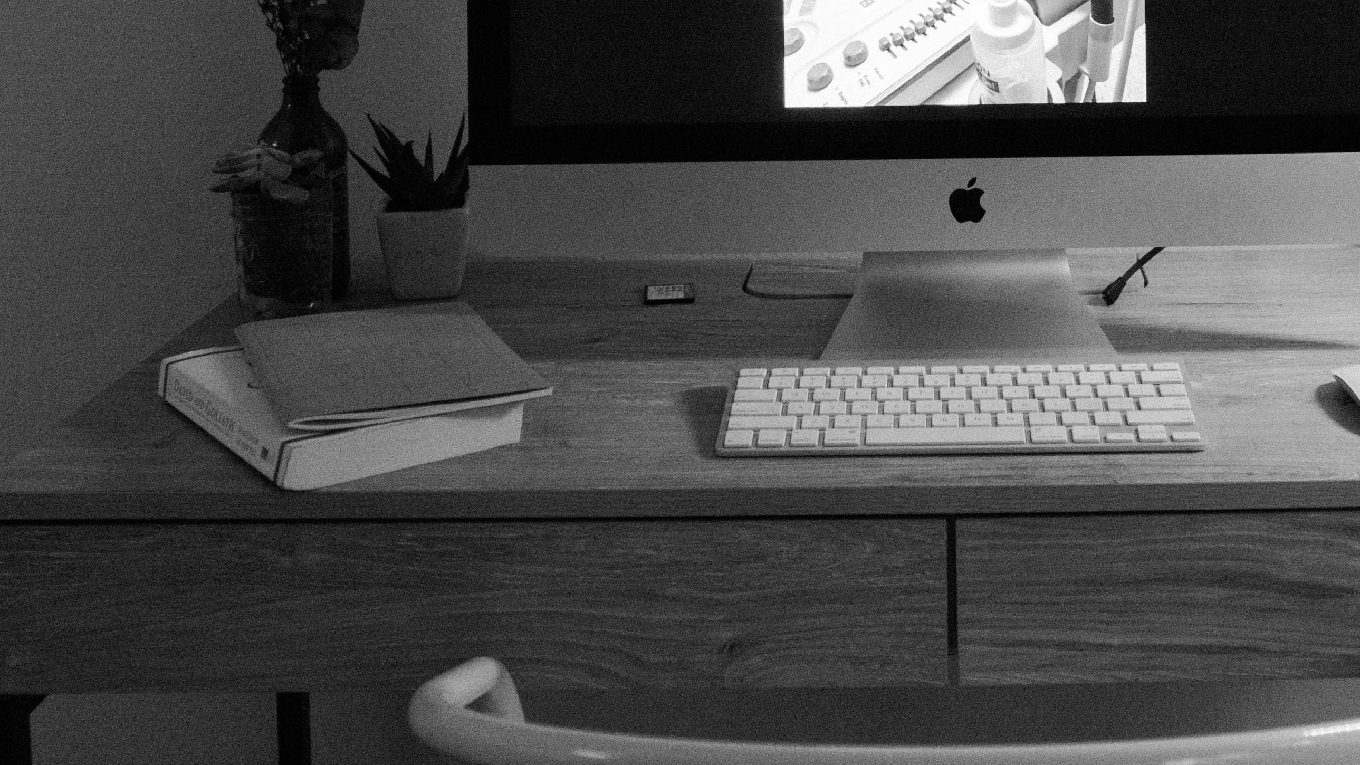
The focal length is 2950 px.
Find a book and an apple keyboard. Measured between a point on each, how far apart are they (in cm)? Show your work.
Book: at (318, 453), depth ≈ 168.4 cm
Apple keyboard: at (958, 409), depth ≈ 174.5 cm
Gap across the image ≈ 36.6 cm
Depth gap = 174.5 - 168.4 = 6.1 cm
Total distance = √(gap across the image² + depth gap²) = √(36.6² + 6.1²) = 37.1 cm
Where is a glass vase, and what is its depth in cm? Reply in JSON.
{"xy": [334, 154], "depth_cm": 202.1}
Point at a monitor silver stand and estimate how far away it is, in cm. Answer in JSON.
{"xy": [966, 308], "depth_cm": 192.6}
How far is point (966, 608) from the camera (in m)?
1.691
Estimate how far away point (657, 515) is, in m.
1.680
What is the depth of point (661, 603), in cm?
169.2
